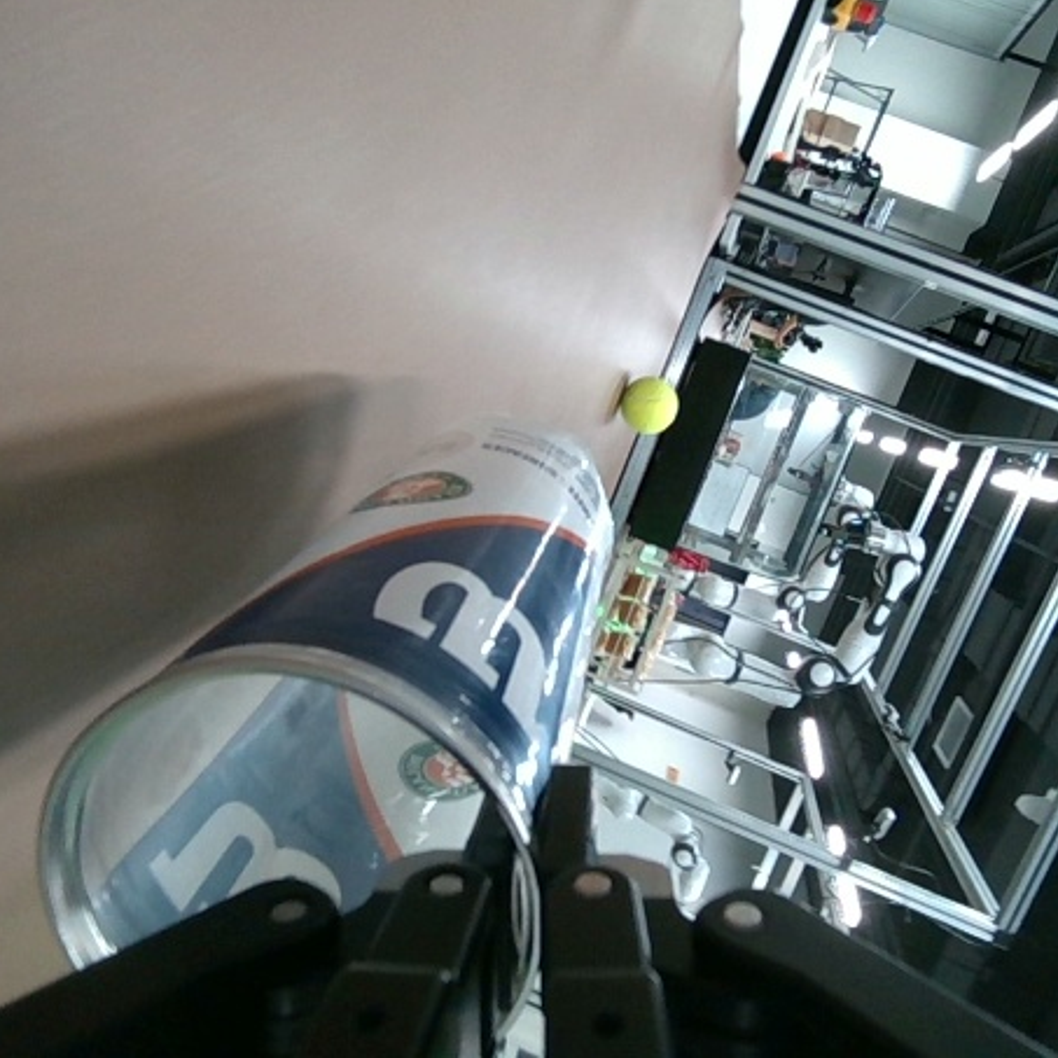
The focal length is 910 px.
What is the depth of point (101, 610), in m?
0.211
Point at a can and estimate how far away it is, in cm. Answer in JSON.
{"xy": [328, 741], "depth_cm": 19.2}
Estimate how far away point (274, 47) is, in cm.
19.2
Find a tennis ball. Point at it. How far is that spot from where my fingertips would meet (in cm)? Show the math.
Where the fingertips would meet: at (541, 849), depth ≈ 16.4 cm
Tennis ball: at (650, 402), depth ≈ 107.8 cm
Forward = object depth − fingertip depth = 107.8 − 16.4 = 91.4 cm
Right of the fingertips ≈ 7.2 cm
Down from the fingertips ≈ -18.7 cm
Total distance = √(forward² + right² + down²) = √(91.4² + 7.2² + (-18.7)²) = 93.6 cm
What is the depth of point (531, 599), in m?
0.165
